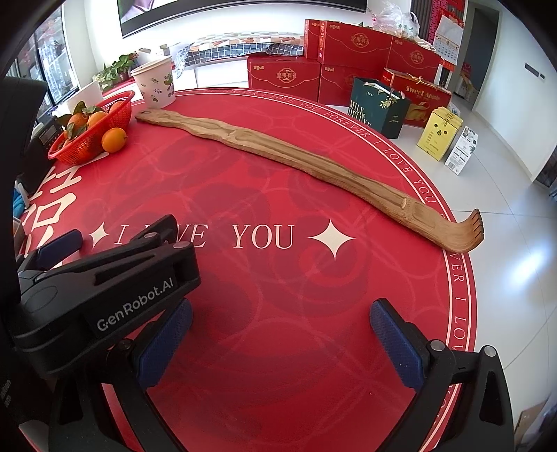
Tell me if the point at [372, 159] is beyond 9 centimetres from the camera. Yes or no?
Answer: yes
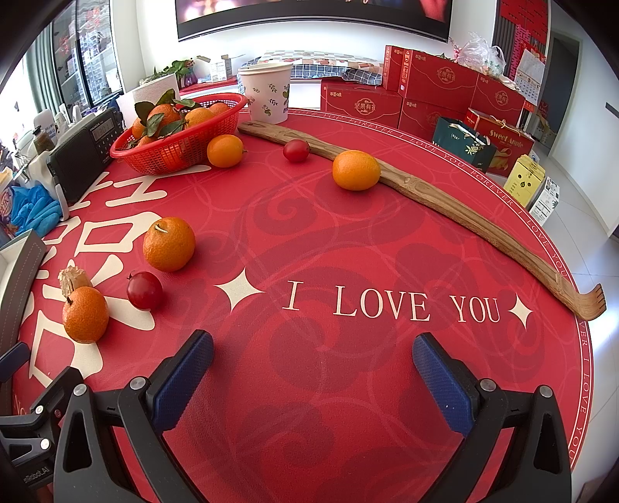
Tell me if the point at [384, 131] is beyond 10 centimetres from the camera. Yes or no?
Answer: yes
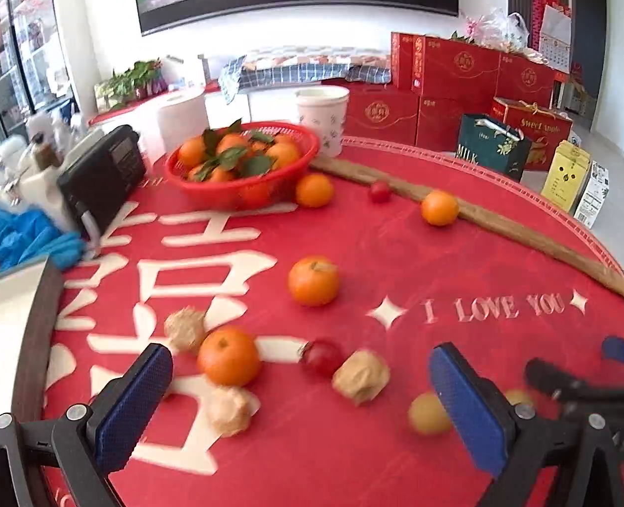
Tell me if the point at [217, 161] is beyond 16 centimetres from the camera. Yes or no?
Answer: yes
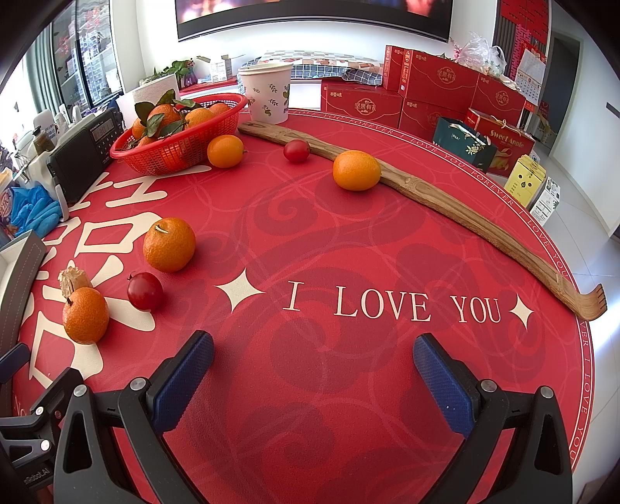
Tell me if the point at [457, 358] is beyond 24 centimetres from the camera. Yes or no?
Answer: no
